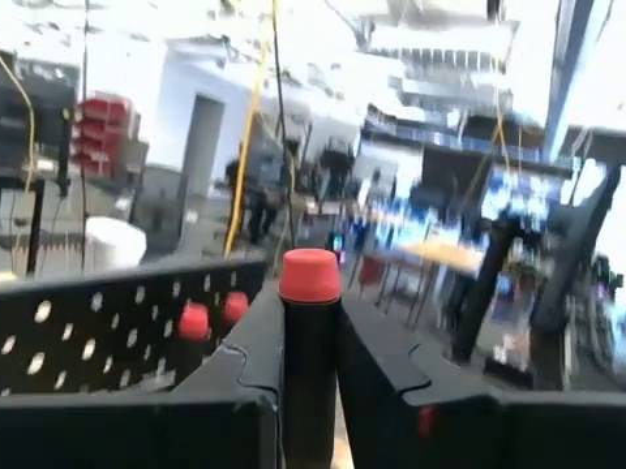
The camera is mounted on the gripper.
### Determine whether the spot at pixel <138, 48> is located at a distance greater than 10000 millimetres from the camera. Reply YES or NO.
NO.

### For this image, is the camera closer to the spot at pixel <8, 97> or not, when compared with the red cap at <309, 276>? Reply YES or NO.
NO.

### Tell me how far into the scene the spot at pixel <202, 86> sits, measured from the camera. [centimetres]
Maybe 480.7 centimetres.

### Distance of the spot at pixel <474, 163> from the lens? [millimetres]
Roughly 5264 millimetres.

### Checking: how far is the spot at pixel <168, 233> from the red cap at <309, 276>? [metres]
3.704 metres or so.

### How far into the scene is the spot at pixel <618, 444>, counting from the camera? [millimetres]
38 millimetres, roughly.

